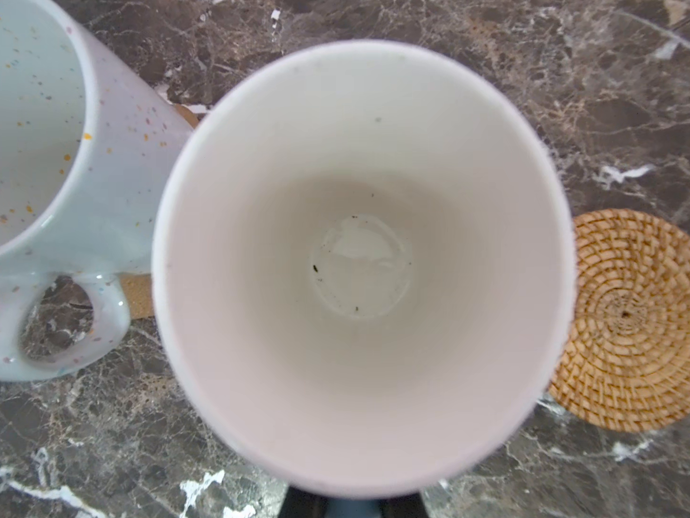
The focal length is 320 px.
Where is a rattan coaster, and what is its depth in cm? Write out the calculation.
Pixel: (647, 358)
Opposite edges: (632, 431), (664, 220)
Apparent span = √((664 − 632)² + (431 − 220)²) = 213 px
True span ≈ 10.4 cm
Distance from the camera = focal length × true span ÷ apparent span = 320 × 10.4 ÷ 213 = 15.6 cm
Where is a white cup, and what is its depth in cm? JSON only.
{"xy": [39, 140], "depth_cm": 15.8}
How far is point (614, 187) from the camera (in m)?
0.179
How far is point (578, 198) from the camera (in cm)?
18.0
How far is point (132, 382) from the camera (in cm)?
19.4
